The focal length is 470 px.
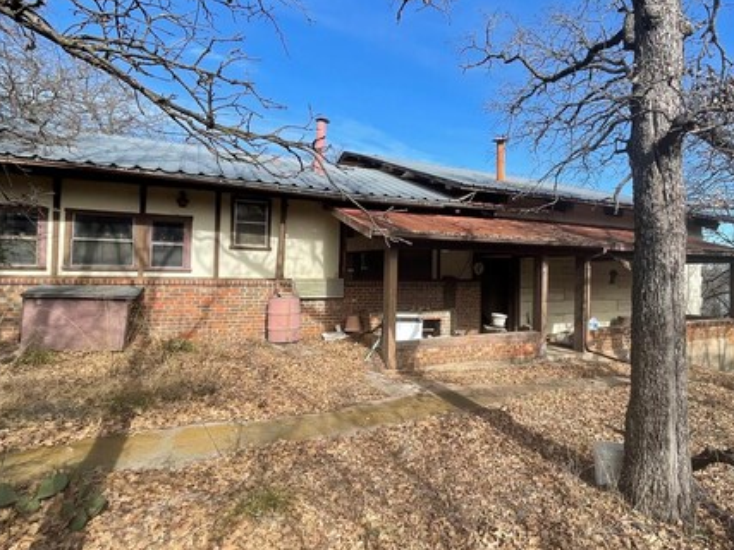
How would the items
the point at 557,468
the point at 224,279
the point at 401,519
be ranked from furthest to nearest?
the point at 224,279 → the point at 557,468 → the point at 401,519

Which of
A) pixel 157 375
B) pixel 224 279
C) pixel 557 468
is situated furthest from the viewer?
pixel 224 279

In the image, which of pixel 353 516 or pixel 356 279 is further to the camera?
pixel 356 279

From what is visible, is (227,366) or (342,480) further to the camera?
(227,366)

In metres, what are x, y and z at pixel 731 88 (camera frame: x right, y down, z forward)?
(2.52, -1.29, 2.87)

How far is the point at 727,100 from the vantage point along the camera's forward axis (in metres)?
2.91

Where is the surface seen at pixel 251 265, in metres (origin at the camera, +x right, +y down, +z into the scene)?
(-2.20, -0.20, 9.95)

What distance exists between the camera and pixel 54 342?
8.18 m

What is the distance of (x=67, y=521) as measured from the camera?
361 centimetres

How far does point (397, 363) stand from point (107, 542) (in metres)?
5.53

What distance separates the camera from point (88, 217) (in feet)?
30.2

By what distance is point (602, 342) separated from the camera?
10571 millimetres

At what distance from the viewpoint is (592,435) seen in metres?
5.12

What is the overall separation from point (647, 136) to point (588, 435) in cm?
339

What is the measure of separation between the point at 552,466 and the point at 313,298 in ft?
22.0

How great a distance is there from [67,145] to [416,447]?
7.61 m

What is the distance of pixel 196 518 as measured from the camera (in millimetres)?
3578

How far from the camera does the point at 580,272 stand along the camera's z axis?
33.3ft

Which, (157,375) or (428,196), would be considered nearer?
(157,375)

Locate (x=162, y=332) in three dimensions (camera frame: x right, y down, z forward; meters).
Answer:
(-3.55, 1.02, 9.22)

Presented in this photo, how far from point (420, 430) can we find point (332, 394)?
168 cm

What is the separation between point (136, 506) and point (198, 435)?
1.42 meters

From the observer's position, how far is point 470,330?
1170 cm
